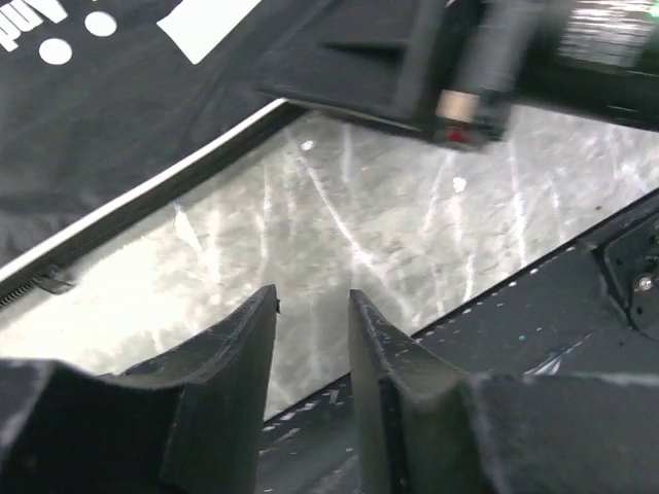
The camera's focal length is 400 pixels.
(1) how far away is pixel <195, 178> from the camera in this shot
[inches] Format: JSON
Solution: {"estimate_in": 8.5}
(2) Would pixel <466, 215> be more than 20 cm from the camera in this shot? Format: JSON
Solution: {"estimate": true}
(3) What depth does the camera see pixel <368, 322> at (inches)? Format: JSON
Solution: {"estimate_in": 4.3}
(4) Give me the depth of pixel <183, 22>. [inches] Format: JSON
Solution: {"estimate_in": 7.8}
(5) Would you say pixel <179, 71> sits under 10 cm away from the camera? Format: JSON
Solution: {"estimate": false}
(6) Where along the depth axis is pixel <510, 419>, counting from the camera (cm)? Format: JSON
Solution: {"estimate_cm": 3.2}
